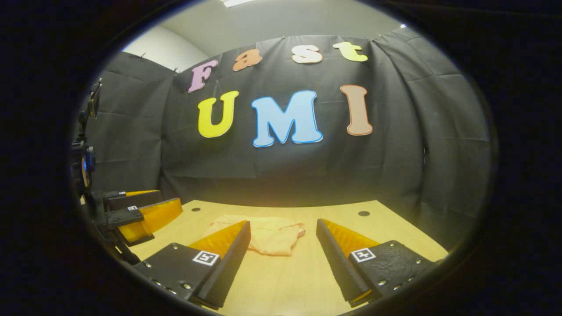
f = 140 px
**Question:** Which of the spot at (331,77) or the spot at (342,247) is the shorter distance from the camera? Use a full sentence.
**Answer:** The spot at (331,77) and the spot at (342,247) differ in depth, and the closer of them is the spot at (342,247).

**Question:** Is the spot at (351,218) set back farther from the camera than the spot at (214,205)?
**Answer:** Nope

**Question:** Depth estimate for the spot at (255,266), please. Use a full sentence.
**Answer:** Along the camera's viewing axis, the spot at (255,266) is 26.4 centimetres out.

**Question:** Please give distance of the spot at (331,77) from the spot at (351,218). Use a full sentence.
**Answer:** The distance separating the spot at (331,77) and the spot at (351,218) is roughly 80.9 centimetres.

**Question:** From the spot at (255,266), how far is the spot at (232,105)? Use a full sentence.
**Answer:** Measured in 3D, the distance from the spot at (255,266) to the spot at (232,105) is 85.7 centimetres.

